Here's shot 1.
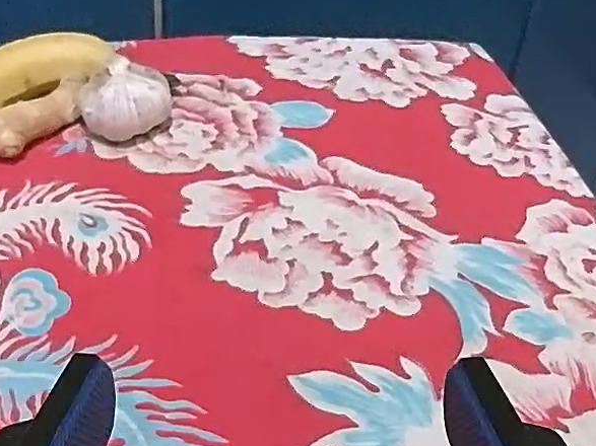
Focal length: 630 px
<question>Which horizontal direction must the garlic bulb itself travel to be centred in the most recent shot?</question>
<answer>right</answer>
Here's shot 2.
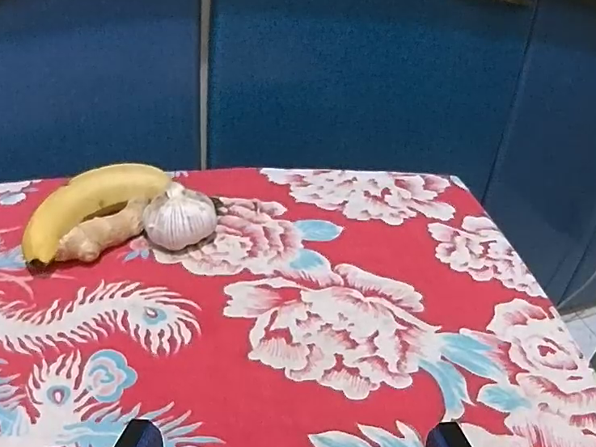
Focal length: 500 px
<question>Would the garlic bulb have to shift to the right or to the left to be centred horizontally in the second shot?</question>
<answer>right</answer>
